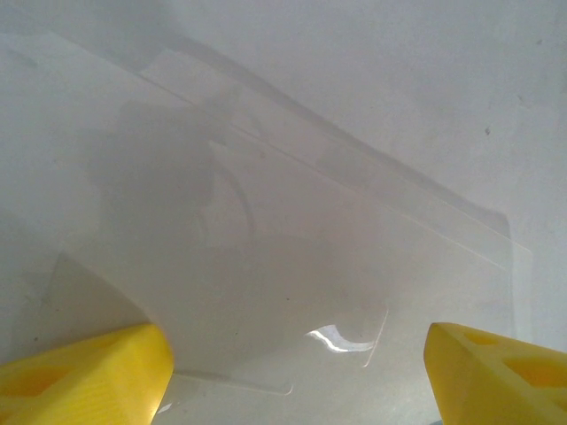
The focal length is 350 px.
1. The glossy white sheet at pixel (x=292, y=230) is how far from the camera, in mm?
96 millimeters.
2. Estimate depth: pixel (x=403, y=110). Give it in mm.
104 millimeters.
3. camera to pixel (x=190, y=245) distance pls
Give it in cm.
8.7 centimeters.
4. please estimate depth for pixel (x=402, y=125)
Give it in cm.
10.4 centimeters.
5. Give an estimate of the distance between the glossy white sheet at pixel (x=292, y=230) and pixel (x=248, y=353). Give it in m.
0.036 meters.
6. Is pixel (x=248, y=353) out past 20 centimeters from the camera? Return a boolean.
False
